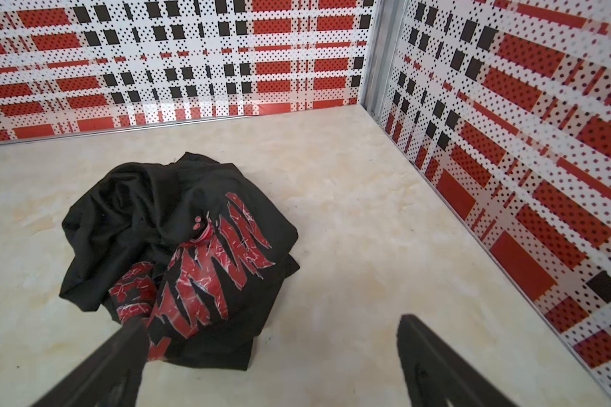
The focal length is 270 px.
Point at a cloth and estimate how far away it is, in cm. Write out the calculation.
Pixel: (181, 240)
Edges: (76, 202), (272, 304)
Size in pixels = sqrt((272 - 76)**2 + (304 - 202)**2) = 221 px
Actual size ~ 19.2 cm
Distance = focal length * actual size / size in pixels = 270 * 19.2 / 221 = 23.5 cm
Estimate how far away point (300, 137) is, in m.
0.461
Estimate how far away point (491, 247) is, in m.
0.342
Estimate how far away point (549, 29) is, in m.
0.252
